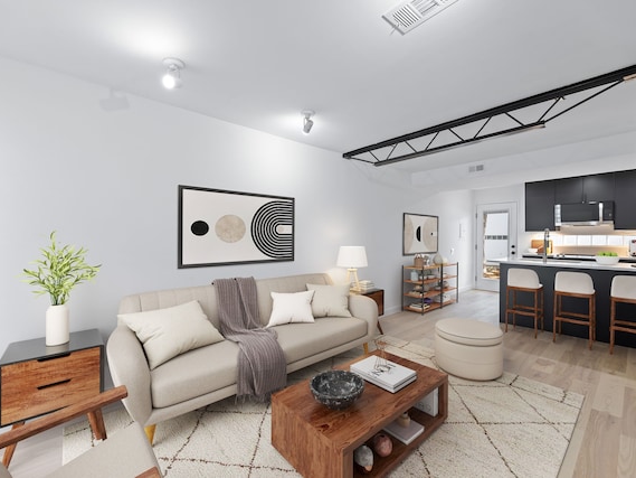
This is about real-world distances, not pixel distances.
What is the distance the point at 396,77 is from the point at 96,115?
2537 millimetres

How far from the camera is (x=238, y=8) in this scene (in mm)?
1708

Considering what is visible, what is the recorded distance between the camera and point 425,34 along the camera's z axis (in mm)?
1917

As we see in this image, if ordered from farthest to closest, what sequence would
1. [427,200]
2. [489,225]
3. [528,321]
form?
[489,225] > [427,200] > [528,321]

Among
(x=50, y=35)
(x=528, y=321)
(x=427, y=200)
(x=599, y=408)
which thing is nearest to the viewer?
(x=50, y=35)

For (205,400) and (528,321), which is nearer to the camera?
(205,400)

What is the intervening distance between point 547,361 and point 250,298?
329cm

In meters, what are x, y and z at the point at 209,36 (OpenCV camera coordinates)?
(-0.70, -1.30, 1.94)

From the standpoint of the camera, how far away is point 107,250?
102 inches

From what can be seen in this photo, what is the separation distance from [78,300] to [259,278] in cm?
170

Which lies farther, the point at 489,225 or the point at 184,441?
the point at 489,225

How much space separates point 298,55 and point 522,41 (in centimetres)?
149

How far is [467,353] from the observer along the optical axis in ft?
9.26

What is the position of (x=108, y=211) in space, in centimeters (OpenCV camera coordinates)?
(-183, -24, 261)

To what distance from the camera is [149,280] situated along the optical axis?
282 cm

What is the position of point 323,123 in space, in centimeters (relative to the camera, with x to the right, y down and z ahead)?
(6, -130, 342)

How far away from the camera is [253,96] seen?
9.07 feet

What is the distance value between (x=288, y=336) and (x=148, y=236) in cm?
161

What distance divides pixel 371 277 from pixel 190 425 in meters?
3.42

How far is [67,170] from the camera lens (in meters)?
2.43

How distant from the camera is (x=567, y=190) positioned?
230 inches

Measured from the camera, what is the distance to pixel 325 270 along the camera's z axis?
4.35m

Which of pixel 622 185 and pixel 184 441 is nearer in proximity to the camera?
pixel 184 441
